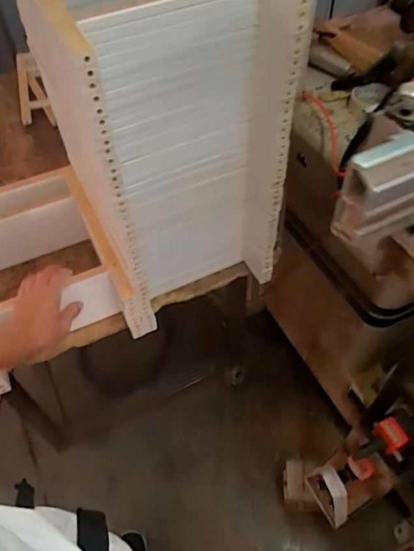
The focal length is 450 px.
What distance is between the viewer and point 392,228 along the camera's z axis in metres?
0.397

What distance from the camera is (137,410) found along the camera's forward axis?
1.516 metres

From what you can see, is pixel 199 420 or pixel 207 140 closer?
pixel 207 140

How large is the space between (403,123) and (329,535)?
1.296 metres

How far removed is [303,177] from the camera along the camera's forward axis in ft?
3.538

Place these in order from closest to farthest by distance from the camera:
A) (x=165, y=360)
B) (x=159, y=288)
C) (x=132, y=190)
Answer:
(x=132, y=190)
(x=159, y=288)
(x=165, y=360)

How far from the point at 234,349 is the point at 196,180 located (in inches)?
38.10

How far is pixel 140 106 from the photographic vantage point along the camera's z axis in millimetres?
620

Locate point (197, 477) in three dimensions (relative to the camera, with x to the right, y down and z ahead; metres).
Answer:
(-0.030, 0.620, 1.399)

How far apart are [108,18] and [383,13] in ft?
3.192

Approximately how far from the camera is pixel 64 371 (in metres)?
1.557

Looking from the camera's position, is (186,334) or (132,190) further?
(186,334)

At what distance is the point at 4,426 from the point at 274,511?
0.873 m

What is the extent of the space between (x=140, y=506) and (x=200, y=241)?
90.6 centimetres

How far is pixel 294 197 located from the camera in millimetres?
1122

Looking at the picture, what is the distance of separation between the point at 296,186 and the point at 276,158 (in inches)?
16.02

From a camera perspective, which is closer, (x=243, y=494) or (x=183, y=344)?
(x=243, y=494)

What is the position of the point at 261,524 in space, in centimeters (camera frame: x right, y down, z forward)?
(15.6, 71.9, 131.9)

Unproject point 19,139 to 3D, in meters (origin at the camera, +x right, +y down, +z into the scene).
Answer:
(-0.600, -0.436, 1.434)

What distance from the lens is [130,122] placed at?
2.050ft

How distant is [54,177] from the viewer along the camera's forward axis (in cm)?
106.2

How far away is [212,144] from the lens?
2.401 ft

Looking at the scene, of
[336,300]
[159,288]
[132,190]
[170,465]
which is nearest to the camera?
[132,190]
